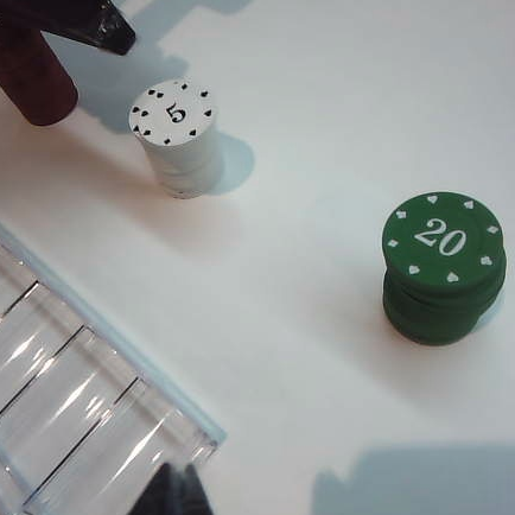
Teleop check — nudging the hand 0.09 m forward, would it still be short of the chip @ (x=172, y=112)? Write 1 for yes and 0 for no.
1

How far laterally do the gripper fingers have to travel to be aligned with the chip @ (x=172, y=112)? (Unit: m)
Left by 0.021 m

